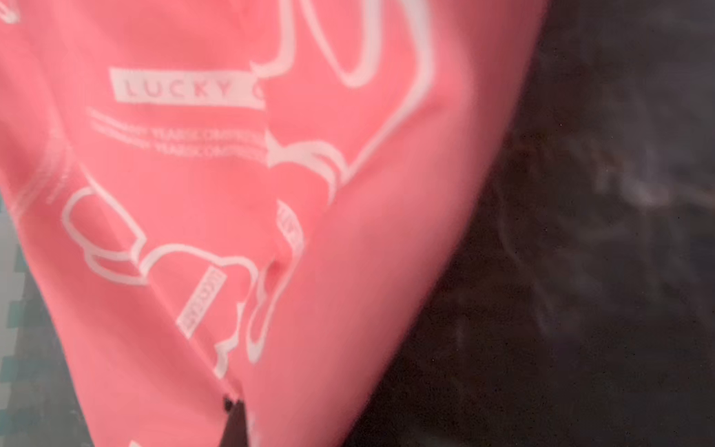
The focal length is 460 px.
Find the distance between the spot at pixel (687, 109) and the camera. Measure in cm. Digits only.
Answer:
6.3
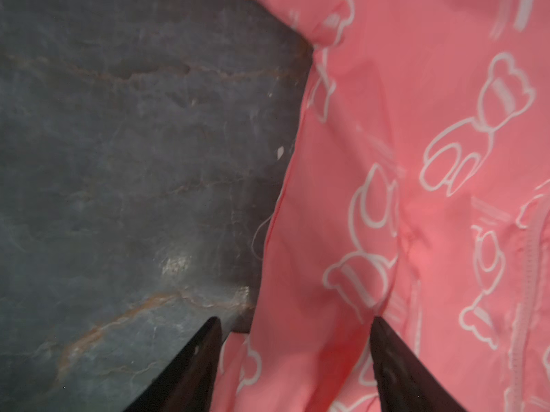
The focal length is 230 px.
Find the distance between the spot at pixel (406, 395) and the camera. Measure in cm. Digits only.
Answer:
6.1
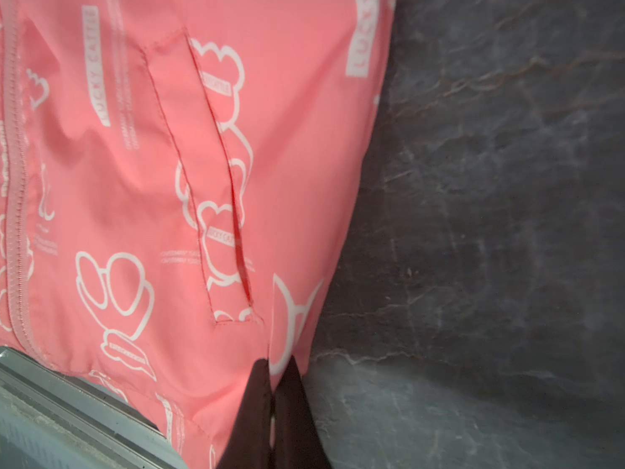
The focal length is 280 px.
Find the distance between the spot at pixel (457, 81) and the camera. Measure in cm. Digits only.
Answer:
9.4
